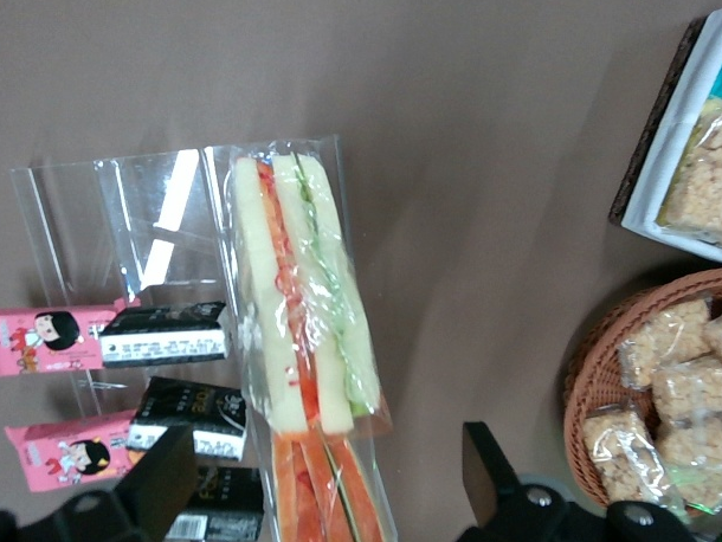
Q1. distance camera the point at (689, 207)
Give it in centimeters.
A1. About 39.4 cm from the camera.

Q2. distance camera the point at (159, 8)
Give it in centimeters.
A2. About 35.7 cm from the camera.

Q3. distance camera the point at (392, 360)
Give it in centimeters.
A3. About 46.6 cm from the camera.

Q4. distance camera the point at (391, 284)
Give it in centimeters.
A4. About 44.5 cm from the camera.

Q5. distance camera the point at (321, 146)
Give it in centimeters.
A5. About 39.3 cm from the camera.

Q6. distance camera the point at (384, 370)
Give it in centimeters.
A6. About 46.7 cm from the camera.

